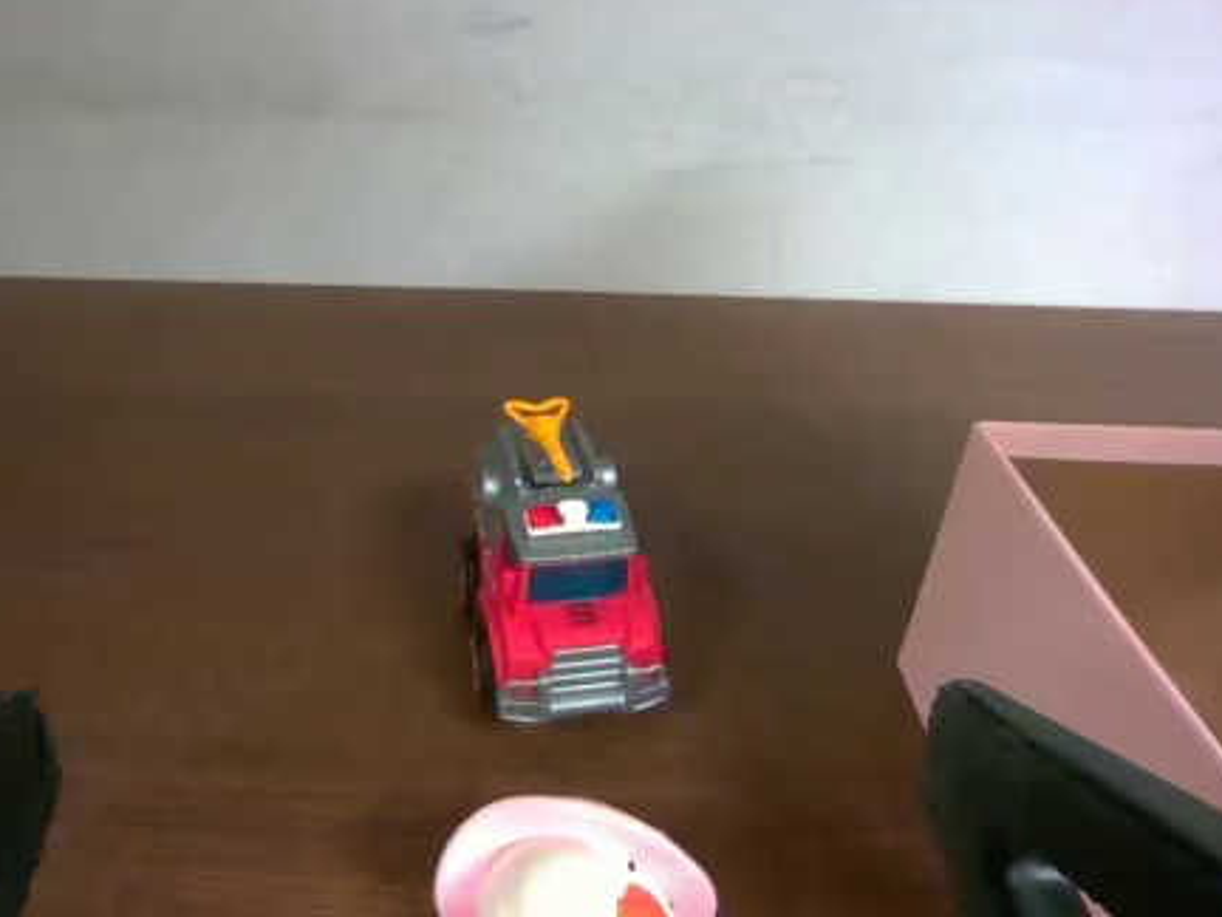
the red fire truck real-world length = 4.4 inches
